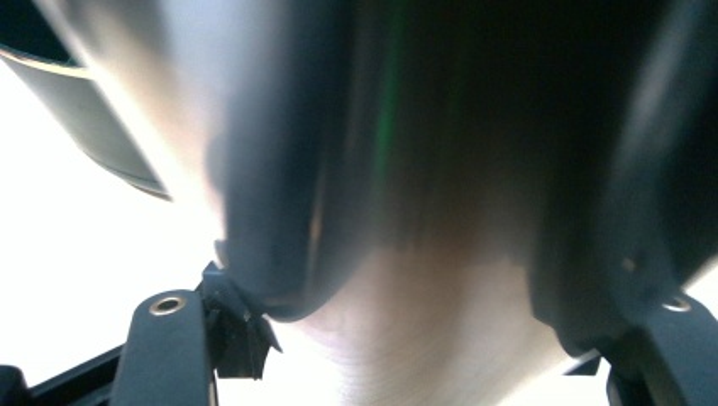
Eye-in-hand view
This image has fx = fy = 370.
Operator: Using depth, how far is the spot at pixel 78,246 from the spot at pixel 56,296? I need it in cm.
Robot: 2.9 cm
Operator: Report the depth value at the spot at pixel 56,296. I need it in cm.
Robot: 17.6 cm
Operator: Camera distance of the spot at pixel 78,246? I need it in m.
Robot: 0.193 m
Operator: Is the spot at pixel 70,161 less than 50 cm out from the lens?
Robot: Yes
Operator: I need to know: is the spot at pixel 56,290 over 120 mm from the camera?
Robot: Yes
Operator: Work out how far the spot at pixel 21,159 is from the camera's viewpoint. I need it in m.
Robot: 0.233 m
